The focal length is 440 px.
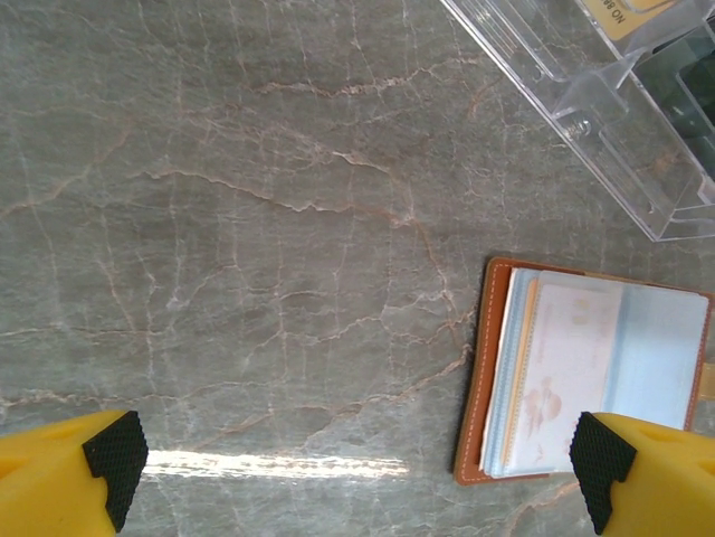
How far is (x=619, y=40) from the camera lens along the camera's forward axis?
0.177 metres

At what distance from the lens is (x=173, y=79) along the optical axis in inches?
5.62

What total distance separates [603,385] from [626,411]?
0.087 ft

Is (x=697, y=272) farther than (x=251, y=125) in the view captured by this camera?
Yes

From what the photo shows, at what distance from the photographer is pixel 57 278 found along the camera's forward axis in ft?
0.448

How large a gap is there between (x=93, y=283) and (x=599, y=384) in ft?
0.739

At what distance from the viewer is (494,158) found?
0.192 m

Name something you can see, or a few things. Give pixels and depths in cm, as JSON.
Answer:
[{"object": "pink card", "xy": [570, 358], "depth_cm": 20.5}, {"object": "tray", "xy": [581, 101], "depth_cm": 20.5}, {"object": "card holder", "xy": [492, 369], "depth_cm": 19.5}]

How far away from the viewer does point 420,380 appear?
0.190 m

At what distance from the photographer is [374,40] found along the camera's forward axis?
167mm

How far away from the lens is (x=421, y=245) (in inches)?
7.21

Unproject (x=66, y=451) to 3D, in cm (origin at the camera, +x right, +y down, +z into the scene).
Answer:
(-4.7, 3.0, 7.1)

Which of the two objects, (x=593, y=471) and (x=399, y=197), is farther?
(x=399, y=197)

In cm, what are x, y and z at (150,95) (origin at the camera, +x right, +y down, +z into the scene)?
(-6.5, -5.6, 14.1)

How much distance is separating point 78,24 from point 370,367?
6.04 inches

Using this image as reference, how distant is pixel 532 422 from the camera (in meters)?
0.200

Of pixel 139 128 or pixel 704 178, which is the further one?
pixel 704 178

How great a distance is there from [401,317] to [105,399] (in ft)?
0.368
